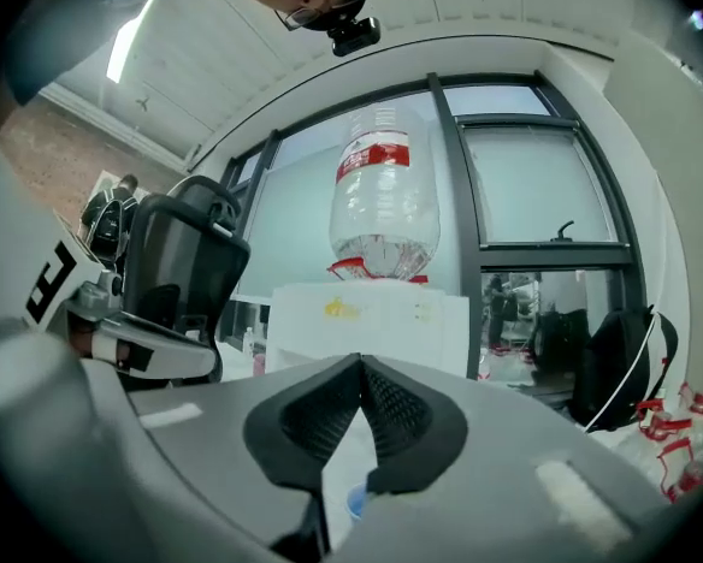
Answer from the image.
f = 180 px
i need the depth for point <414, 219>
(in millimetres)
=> about 292 millimetres
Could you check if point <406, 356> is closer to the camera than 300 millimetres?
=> yes
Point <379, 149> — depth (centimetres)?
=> about 29.3 centimetres
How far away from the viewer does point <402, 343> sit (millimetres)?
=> about 185 millimetres
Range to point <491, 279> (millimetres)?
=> about 637 millimetres
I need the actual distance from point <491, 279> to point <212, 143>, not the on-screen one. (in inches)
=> about 123.2 inches
